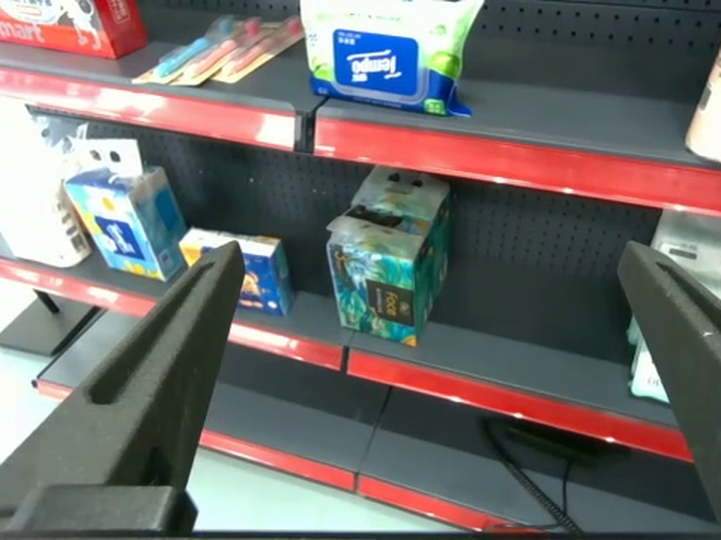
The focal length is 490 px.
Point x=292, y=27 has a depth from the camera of 69 centimetres.
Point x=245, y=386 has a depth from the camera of 108 centimetres.
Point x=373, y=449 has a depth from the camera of 97 centimetres.
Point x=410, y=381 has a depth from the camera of 73 centimetres.
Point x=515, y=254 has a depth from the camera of 87 centimetres.
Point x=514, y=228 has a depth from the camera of 84 centimetres.
